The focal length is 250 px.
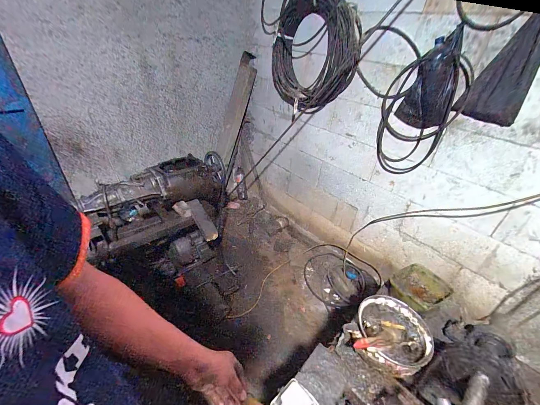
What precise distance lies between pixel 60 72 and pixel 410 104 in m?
1.802

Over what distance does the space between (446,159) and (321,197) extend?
0.788m

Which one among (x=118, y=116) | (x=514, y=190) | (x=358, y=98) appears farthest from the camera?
(x=118, y=116)

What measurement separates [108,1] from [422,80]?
1592mm

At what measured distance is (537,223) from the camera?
0.990 meters

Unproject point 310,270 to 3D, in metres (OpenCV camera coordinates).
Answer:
(0.282, 0.474, 1.749)

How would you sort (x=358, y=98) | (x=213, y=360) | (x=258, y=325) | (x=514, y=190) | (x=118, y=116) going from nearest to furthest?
(x=213, y=360) < (x=514, y=190) < (x=358, y=98) < (x=258, y=325) < (x=118, y=116)

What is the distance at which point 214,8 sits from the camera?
1609mm

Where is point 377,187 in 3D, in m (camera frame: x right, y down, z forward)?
(0.615, -0.086, 1.435)

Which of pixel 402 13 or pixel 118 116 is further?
pixel 118 116

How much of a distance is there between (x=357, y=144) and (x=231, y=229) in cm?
111.5

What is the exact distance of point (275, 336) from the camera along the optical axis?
1364 mm

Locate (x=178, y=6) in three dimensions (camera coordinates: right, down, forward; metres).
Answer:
(-0.578, -1.237, 1.585)

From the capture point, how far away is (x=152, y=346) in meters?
0.391

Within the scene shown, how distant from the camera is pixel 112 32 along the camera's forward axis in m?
1.382

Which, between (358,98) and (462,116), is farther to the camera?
(358,98)

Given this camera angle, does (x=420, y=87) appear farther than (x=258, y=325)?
No

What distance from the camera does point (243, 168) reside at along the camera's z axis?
2222 mm

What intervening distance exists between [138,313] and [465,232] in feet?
4.505

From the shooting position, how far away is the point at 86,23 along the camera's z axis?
51.66 inches

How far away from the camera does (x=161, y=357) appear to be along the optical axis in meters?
0.395

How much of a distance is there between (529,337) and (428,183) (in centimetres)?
78.4

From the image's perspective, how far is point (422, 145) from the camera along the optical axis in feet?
3.841
